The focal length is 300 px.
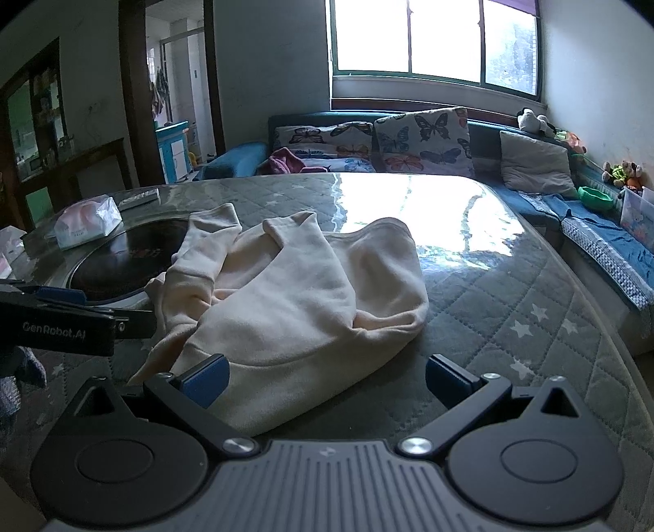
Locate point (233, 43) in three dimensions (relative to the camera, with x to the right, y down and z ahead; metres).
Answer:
(-0.639, -1.640, 1.514)

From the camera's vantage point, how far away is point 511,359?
0.208 metres

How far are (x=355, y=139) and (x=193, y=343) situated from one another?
1795 mm

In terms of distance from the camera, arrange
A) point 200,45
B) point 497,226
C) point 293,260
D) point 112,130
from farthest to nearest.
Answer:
point 200,45, point 112,130, point 497,226, point 293,260

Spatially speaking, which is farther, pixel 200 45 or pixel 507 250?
pixel 200 45

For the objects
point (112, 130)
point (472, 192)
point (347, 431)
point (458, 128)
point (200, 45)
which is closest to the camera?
point (347, 431)

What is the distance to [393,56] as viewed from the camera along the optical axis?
82.00 inches

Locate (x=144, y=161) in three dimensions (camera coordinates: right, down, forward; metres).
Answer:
(-1.526, -1.026, 2.046)

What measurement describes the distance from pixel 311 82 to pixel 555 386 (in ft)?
7.025

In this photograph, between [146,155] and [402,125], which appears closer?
[402,125]

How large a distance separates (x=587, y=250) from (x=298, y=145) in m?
1.716

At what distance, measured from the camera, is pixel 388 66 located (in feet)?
7.056

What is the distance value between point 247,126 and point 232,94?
10.65 inches

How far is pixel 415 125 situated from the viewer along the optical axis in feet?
5.300

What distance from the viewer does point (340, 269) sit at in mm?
290

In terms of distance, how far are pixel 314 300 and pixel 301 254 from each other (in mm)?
80

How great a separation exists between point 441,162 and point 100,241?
178.4 centimetres

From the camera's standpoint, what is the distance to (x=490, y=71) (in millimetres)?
1999

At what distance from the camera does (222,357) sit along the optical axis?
116 millimetres

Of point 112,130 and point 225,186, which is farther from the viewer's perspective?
point 112,130

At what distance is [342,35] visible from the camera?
78.99 inches

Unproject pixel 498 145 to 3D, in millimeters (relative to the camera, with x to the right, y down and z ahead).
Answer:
(1160, -940, 1665)

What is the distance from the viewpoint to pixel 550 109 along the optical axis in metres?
1.910
